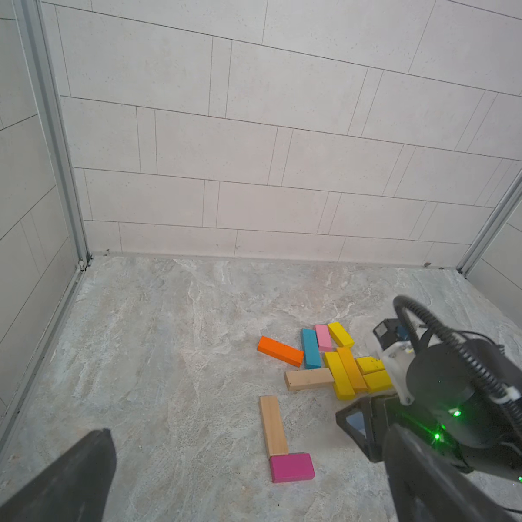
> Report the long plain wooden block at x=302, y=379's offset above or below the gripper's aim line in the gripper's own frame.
11.7 inches down
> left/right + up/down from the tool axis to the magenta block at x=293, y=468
2.3 inches to the right; 12.6 inches down
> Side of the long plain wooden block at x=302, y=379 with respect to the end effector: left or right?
Right
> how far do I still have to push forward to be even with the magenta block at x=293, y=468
7.3 inches
